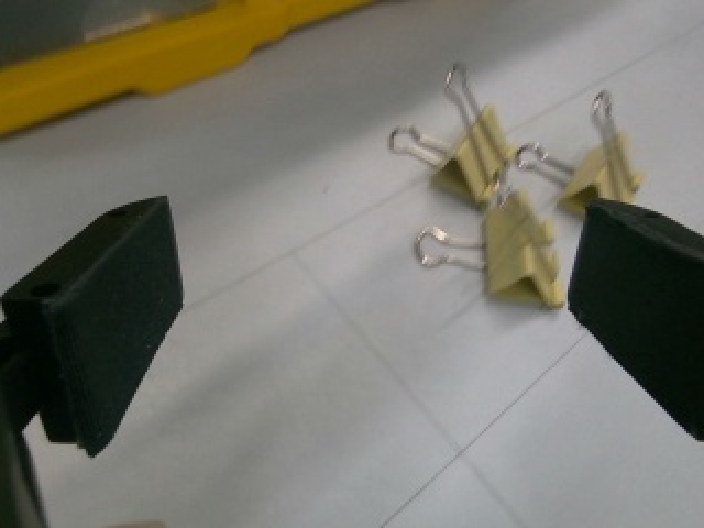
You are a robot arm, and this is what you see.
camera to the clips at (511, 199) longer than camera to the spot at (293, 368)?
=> Yes
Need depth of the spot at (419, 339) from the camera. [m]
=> Looks like 0.17 m.
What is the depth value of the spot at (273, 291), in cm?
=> The depth is 17 cm.
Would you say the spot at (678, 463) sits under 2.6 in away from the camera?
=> No
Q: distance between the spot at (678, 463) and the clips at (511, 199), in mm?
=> roughly 108 mm
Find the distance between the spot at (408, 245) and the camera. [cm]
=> About 19 cm from the camera.
